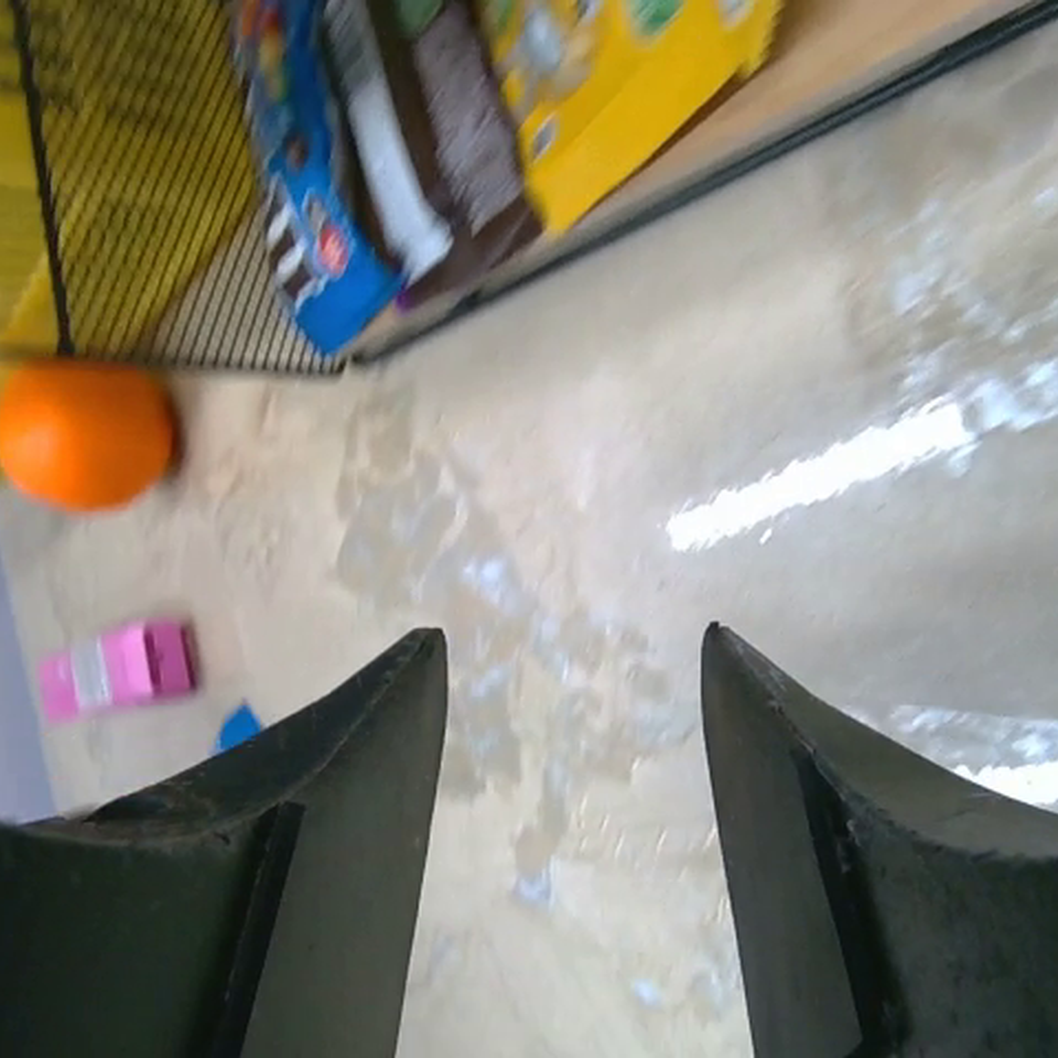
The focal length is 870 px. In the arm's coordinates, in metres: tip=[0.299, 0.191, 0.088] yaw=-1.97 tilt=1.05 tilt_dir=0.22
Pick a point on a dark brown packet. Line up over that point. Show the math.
Dark brown packet: pixel (444, 89)
Where the gripper would land: (799, 598)
Error right in the picture ≈ -0.084 m
Error up in the picture ≈ 0.128 m
Picture right, in the arm's axes = (cos(yaw), sin(yaw)) = (cos(-1.97), sin(-1.97)) = (-0.389, -0.921)
Picture up, in the arm's axes = (-sin(yaw), cos(yaw)) = (0.921, -0.389)
Move = error right × picture right + error up × picture up = -0.084 × (-0.389, -0.921) + 0.128 × (0.921, -0.389) = (0.151, 0.028) m
Target = tip + move = (0.299, 0.191) + (0.151, 0.028) = (0.450, 0.219) m
Distance to move = √(0.151² + 0.028²) = 0.154 m
Already lined up (within 0.02 m)? 0.154 ≥ 0.02, so no
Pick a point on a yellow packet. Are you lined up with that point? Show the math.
Yellow packet: pixel (607, 78)
Where the gripper would land: (799, 598)
Error right in the picture ≈ -0.032 m
Error up in the picture ≈ 0.118 m
Picture right, in the arm's axes = (cos(yaw), sin(yaw)) = (cos(-1.97), sin(-1.97)) = (-0.389, -0.921)
Picture up, in the arm's axes = (-sin(yaw), cos(yaw)) = (0.921, -0.389)
Move = error right × picture right + error up × picture up = -0.032 × (-0.389, -0.921) + 0.118 × (0.921, -0.389) = (0.121, -0.016) m
Target = tip + move = (0.299, 0.191) + (0.121, -0.016) = (0.420, 0.175) m
Distance to move = √(0.121² + (-0.016)²) = 0.122 m
Lined up (within 0.02 m)? 0.122 ≥ 0.02, so no
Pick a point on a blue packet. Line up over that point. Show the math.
Blue packet: pixel (331, 276)
Where the gripper would land: (799, 598)
Error right in the picture ≈ -0.138 m
Error up in the picture ≈ 0.088 m
Picture right, in the arm's axes = (cos(yaw), sin(yaw)) = (cos(-1.97), sin(-1.97)) = (-0.389, -0.921)
Picture up, in the arm's axes = (-sin(yaw), cos(yaw)) = (0.921, -0.389)
Move = error right × picture right + error up × picture up = -0.138 × (-0.389, -0.921) + 0.088 × (0.921, -0.389) = (0.135, 0.093) m
Target = tip + move = (0.299, 0.191) + (0.135, 0.093) = (0.434, 0.284) m
Distance to move = √(0.135² + 0.093²) = 0.164 m
Already lined up (within 0.02 m)? 0.164 ≥ 0.02, so no
